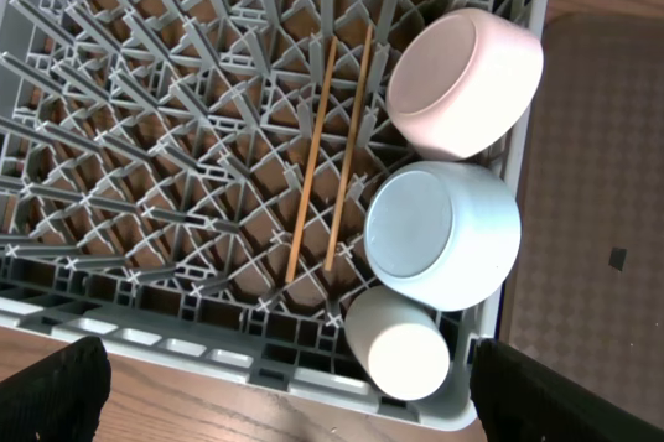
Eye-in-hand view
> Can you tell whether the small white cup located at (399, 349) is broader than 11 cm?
no
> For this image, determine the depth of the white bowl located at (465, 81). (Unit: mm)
272 mm
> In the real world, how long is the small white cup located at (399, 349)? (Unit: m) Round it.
0.10 m
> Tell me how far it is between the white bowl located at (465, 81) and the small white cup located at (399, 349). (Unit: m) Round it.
0.19 m
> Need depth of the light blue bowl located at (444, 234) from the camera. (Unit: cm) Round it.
27 cm
